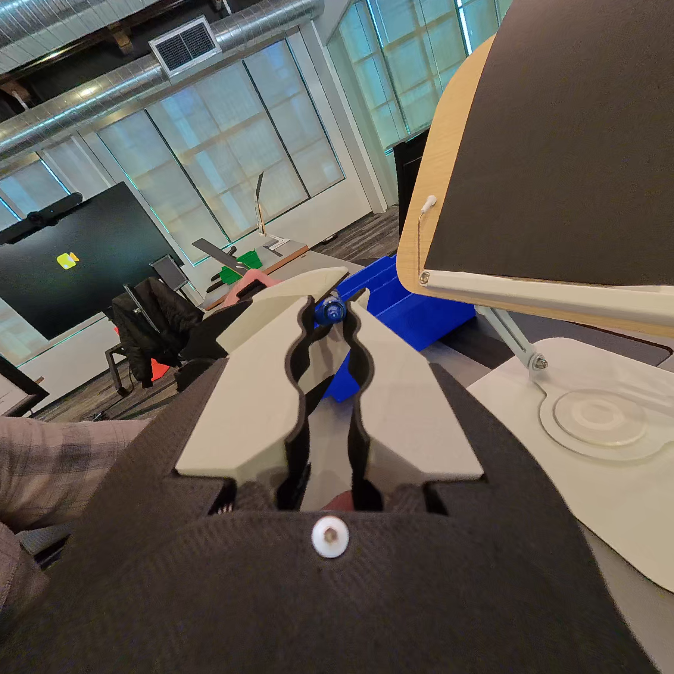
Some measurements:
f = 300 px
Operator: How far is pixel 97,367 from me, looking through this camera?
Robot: I'd say 4.28m.
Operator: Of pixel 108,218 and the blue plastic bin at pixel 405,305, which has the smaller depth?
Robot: The blue plastic bin at pixel 405,305, by the look of it.
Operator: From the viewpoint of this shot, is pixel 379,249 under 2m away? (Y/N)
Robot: N.
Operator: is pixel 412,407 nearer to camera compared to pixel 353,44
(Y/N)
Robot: Y.
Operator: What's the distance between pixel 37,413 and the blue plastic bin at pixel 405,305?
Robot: Straight line: 5.93m.
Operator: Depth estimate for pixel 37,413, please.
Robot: About 4.23m.
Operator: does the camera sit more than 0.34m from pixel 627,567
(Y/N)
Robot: N.
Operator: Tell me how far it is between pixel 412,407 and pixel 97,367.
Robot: approx 5.49m
